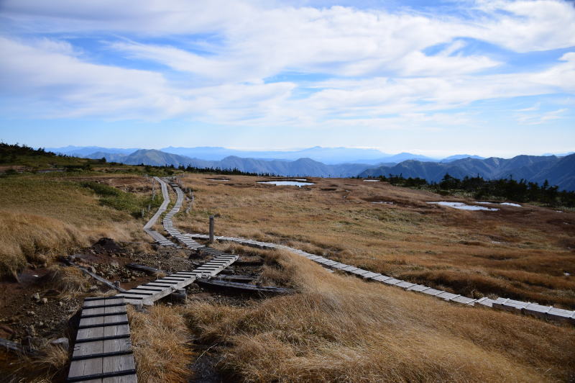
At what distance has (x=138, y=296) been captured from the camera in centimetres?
941

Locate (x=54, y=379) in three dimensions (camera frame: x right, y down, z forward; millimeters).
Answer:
(-3713, 3001, 5469)

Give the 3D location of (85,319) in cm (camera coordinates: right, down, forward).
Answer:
(-378, 239, 641)

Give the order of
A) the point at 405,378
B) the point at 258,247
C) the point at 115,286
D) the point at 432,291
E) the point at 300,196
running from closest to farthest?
the point at 405,378, the point at 115,286, the point at 432,291, the point at 258,247, the point at 300,196

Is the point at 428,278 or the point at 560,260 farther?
the point at 560,260

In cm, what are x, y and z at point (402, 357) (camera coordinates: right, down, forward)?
(187, 269, 556)

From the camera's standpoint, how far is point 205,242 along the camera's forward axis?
19.9 m

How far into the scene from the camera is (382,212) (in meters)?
46.5

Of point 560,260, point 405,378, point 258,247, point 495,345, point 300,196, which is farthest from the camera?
point 300,196

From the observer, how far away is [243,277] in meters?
13.0

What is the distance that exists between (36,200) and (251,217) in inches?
697

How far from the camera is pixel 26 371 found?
19.7 ft

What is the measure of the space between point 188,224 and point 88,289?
47.9ft

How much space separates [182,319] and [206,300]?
222 centimetres

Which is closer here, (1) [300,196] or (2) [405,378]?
(2) [405,378]

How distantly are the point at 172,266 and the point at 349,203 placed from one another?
4235 centimetres

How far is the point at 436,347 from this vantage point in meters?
6.30

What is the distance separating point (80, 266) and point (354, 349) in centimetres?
1060

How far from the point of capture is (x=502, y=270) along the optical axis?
19188mm

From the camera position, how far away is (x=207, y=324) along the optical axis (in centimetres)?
817

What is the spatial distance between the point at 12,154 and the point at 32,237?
61.5 m

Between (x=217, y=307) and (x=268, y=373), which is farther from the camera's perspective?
(x=217, y=307)

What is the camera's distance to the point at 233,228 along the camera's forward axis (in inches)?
1009
